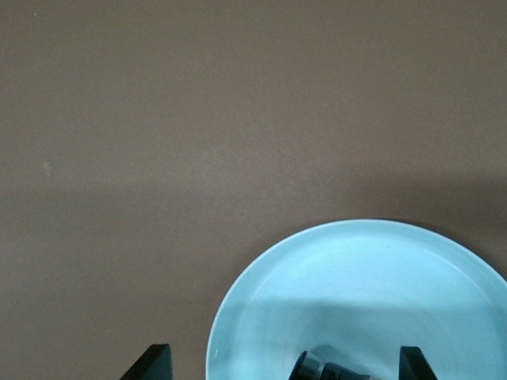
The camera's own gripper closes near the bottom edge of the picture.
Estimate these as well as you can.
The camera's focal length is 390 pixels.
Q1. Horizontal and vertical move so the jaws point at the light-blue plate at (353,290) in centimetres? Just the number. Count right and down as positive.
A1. +3.5, -1.7

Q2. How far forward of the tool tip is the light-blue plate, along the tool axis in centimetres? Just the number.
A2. 5.8

